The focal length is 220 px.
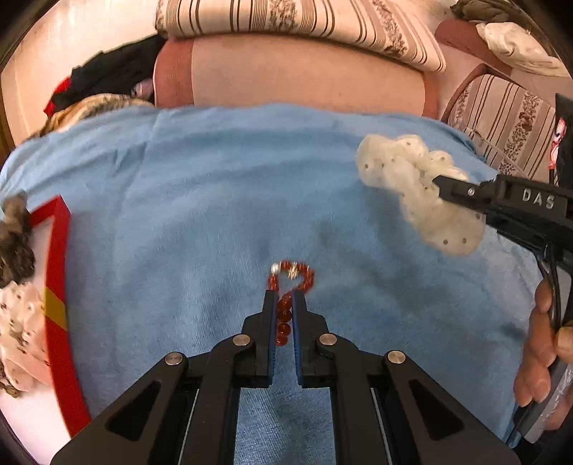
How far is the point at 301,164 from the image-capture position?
243mm

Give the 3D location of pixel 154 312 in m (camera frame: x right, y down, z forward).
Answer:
(-0.090, 0.051, 0.126)

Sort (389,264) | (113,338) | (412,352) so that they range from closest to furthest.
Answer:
(113,338), (412,352), (389,264)

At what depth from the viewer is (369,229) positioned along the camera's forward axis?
19.6cm

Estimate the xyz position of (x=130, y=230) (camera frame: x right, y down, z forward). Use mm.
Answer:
(-138, -8, 162)

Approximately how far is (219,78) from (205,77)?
0.104 ft

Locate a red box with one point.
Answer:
(59,286)

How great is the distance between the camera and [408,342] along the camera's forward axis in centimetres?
13.3

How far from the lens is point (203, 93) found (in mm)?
369

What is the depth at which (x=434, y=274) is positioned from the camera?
6.92 inches

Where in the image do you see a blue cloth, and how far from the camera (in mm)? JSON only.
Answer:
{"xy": [215, 186], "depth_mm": 204}

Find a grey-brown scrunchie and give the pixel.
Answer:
[14,243]

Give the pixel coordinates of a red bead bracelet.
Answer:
(292, 277)

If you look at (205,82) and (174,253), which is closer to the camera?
(174,253)

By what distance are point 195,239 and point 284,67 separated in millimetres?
427

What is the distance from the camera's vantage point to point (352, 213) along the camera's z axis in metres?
0.206

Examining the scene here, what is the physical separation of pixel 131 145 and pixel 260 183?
7.98 inches

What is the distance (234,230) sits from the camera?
176mm

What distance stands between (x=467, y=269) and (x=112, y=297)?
0.344 m

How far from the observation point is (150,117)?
0.325 m

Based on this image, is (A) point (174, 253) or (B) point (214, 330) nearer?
(B) point (214, 330)
